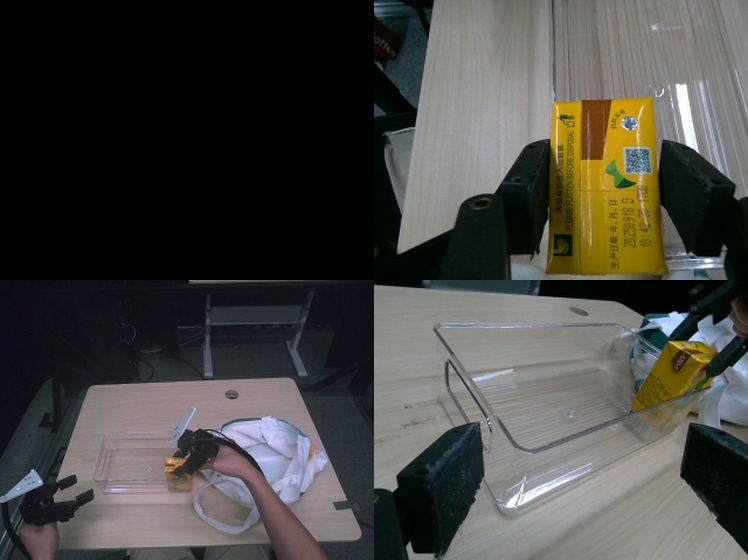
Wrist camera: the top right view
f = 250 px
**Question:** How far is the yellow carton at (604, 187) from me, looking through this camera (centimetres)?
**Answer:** 8.8 cm

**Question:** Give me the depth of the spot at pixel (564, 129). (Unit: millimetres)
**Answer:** 87 mm

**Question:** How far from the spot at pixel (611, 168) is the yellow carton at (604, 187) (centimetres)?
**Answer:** 0.7 cm

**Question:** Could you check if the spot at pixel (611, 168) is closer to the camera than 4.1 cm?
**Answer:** No

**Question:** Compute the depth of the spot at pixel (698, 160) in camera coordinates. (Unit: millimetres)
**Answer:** 76 mm

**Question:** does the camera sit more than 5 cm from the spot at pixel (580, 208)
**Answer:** Yes

